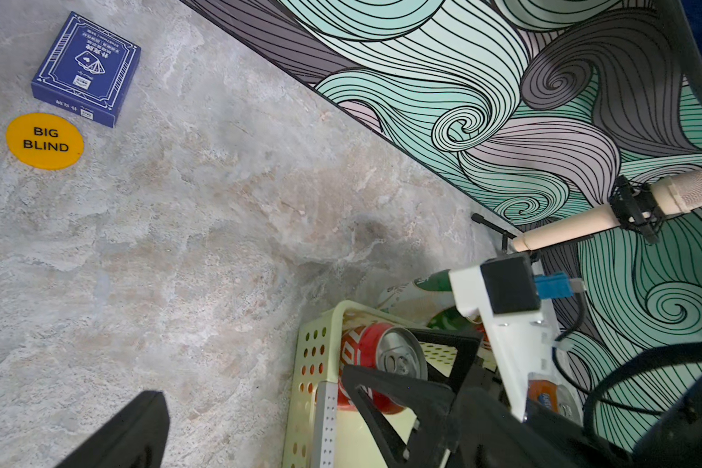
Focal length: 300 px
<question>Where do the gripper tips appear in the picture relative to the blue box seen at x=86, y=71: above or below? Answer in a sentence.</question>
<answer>The gripper tips appear below the blue box seen at x=86, y=71 in the picture.</answer>
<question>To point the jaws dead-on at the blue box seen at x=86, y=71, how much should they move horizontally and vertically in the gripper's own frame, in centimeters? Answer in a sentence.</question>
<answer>It's 20.0 centimetres left and 8.6 centimetres up in the gripper's frame.</answer>
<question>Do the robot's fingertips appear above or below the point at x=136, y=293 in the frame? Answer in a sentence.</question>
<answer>The robot's fingertips appear below the point at x=136, y=293 in the frame.</answer>
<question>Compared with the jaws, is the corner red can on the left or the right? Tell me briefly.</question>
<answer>Right, judging by the image.</answer>
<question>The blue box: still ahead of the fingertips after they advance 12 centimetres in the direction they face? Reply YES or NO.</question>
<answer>YES.</answer>
